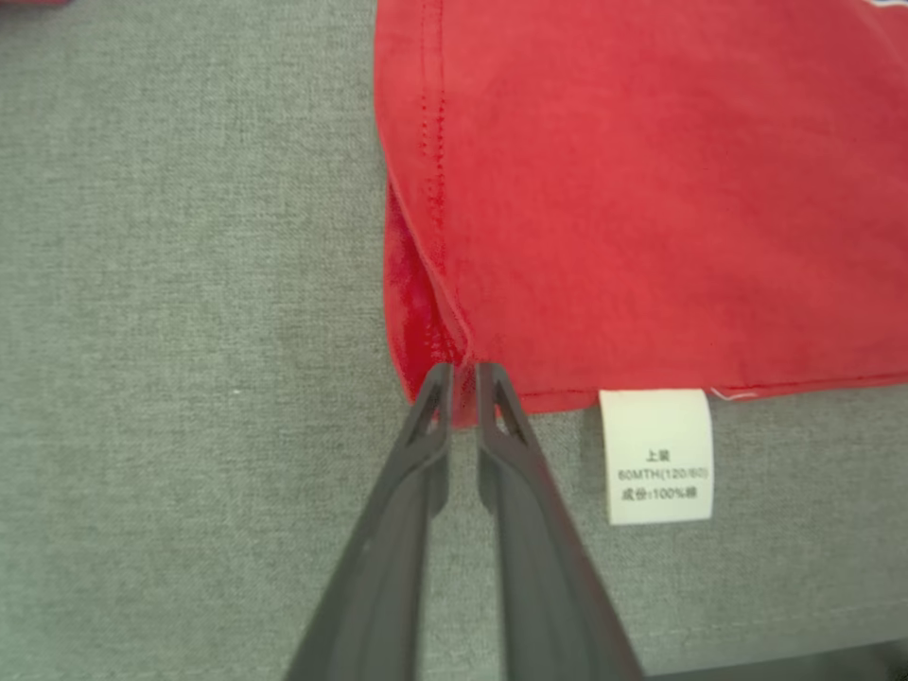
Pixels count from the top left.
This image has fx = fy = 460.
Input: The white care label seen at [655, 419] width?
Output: 2.5 cm
